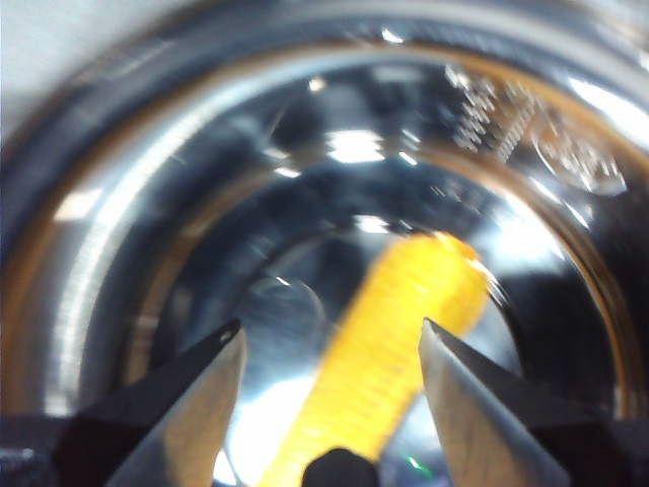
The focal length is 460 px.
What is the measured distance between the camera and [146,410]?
0.268ft

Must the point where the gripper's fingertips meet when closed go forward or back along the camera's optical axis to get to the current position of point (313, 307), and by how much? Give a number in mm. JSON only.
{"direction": "forward", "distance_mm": 72}

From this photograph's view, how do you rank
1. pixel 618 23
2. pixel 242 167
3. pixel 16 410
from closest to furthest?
pixel 618 23
pixel 16 410
pixel 242 167

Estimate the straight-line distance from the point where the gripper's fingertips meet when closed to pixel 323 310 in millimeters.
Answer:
72

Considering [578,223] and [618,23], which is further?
[578,223]

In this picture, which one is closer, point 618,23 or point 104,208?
point 618,23

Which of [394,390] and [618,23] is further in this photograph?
[394,390]

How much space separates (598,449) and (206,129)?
14.5 centimetres

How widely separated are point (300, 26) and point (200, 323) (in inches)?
4.96

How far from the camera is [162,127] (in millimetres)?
157

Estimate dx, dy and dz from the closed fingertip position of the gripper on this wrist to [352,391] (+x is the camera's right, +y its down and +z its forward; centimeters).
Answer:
(0.7, 2.3, 1.6)

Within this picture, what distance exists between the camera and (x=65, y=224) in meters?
0.157

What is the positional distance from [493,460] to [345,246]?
0.421 feet

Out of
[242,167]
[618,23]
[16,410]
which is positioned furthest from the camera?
[242,167]

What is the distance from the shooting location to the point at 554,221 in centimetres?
17.1

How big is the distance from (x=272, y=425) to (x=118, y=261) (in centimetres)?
9.4

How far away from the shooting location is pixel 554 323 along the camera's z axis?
182 mm

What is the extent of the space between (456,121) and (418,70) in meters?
0.025

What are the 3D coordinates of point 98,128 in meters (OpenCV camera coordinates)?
(-0.077, -0.038, 0.152)

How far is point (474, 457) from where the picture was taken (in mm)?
98

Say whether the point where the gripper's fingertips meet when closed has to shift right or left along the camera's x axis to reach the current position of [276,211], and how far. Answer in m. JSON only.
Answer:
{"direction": "left", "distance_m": 0.024}

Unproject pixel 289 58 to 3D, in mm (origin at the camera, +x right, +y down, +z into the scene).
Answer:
(-14, -59, 146)

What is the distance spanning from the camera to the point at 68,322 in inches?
6.33

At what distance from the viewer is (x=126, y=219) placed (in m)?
0.166

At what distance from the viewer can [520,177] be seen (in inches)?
6.58

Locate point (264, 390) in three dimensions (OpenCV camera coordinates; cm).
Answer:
(-3.0, 6.5, 20.0)

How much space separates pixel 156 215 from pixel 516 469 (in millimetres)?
144
